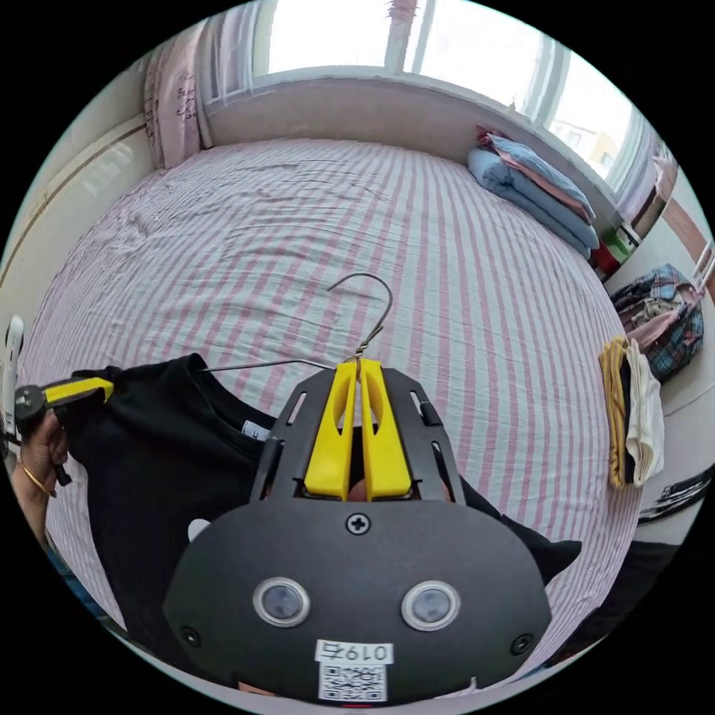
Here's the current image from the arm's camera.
Measured from the camera, the spot at pixel (232, 202) is 39cm away.
The distance of the spot at pixel (232, 202) from the spot at pixel (211, 376) is about 50cm.
A string stretched from the spot at pixel (390, 282) to the spot at pixel (419, 229) would measure 19cm.
